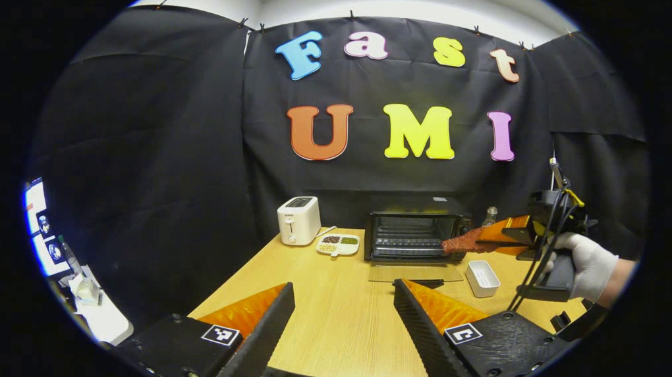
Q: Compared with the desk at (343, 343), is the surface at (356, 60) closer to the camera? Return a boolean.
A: false
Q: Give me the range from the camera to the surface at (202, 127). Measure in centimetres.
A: 72.4 centimetres
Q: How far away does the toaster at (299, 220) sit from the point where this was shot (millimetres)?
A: 709 millimetres
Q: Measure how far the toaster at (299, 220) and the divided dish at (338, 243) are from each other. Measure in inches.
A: 6.5 inches
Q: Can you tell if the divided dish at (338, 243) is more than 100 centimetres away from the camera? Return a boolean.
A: false
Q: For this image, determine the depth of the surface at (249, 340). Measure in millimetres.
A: 64 millimetres
